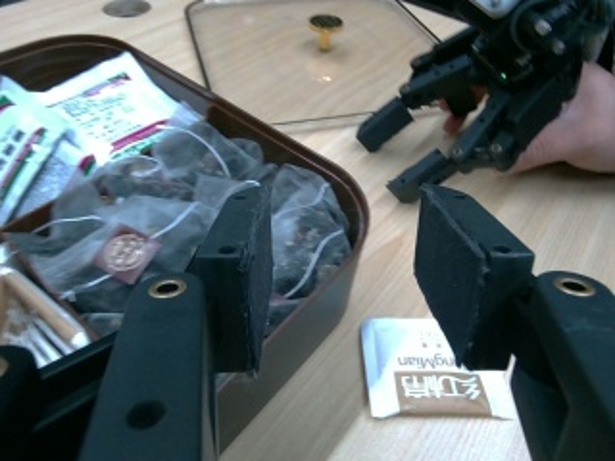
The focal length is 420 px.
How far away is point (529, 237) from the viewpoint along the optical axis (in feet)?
0.870

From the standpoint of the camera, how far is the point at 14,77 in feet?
0.865

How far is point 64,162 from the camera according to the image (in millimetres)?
219

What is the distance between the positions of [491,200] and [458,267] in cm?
22.4

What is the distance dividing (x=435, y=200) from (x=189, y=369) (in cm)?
6.8

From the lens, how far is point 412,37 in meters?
0.447

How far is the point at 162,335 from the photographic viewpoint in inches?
2.51

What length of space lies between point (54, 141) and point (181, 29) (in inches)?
10.25

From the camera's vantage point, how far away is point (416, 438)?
0.604ft

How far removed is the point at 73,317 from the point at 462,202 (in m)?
0.142

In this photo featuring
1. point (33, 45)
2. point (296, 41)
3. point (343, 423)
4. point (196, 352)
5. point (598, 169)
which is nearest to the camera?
point (196, 352)

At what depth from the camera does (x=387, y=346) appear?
0.208m

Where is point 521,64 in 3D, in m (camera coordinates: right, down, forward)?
(0.125, -0.097, 0.239)

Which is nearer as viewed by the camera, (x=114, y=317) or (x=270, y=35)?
(x=114, y=317)

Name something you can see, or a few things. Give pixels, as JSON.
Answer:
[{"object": "mesh tea bags", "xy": [198, 200]}]

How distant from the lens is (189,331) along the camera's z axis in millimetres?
65

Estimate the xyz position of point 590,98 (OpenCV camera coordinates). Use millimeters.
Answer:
(177, -82, 255)

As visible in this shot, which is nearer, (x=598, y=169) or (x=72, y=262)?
(x=72, y=262)
